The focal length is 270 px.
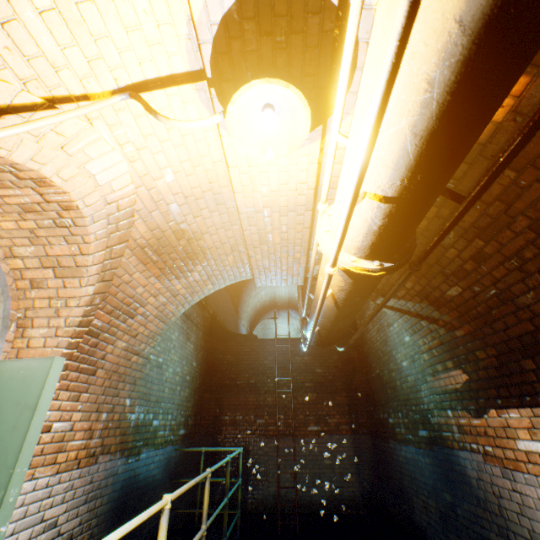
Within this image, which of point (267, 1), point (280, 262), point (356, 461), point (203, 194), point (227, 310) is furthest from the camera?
point (227, 310)

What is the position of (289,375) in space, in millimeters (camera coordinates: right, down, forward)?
(596, 3158, 8117)

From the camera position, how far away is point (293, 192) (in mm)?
2713

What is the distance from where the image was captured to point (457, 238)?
245 centimetres

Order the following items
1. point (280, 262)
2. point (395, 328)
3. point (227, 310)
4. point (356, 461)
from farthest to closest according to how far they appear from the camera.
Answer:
point (227, 310)
point (356, 461)
point (395, 328)
point (280, 262)

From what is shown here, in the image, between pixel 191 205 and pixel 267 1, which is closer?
pixel 267 1

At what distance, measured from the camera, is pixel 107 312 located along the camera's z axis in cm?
303

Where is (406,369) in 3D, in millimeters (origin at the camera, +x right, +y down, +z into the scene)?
(2529, 1856, 5012)

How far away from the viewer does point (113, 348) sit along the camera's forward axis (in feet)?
11.0

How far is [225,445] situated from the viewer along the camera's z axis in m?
7.32

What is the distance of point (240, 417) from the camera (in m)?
7.65

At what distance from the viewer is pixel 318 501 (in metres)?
6.68

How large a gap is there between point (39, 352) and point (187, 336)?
429 cm

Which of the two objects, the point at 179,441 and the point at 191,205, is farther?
the point at 179,441

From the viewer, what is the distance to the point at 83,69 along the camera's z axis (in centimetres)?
162

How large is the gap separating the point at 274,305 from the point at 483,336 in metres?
16.9

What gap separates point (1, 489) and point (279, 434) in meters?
7.08

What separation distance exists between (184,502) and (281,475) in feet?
7.88

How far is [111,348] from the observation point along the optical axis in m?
3.32

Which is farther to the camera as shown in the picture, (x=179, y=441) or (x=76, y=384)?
(x=179, y=441)

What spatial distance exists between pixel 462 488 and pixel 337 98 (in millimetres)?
4784

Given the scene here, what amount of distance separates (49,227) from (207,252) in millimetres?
1692

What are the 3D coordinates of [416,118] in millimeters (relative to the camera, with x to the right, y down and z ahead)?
(468, -484, 863)
